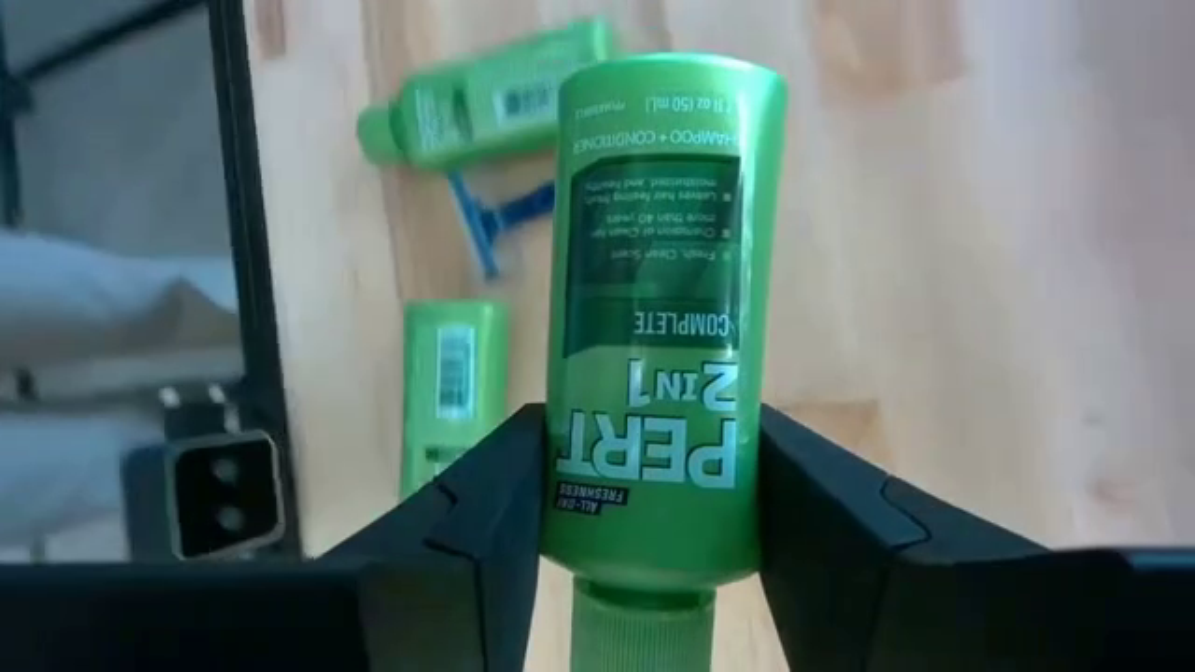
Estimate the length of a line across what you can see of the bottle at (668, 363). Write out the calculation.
Real size ≈ 3.1 cm
Edge pixels: (550, 358), (760, 368)
Size in pixels = √((760 − 550)² + (368 − 358)²) = 210 px
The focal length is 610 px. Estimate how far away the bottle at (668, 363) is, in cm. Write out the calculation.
Depth = focal length × real size ÷ size in pixels = 610 × 3.1 ÷ 210 = 9.0 cm
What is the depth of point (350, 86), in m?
0.256
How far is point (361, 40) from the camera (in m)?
0.255
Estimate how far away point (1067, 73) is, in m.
0.174
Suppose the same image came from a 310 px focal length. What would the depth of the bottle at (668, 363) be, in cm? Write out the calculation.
Depth = focal length × real size ÷ size in pixels = 310 × 3.1 ÷ 210 = 4.6 cm
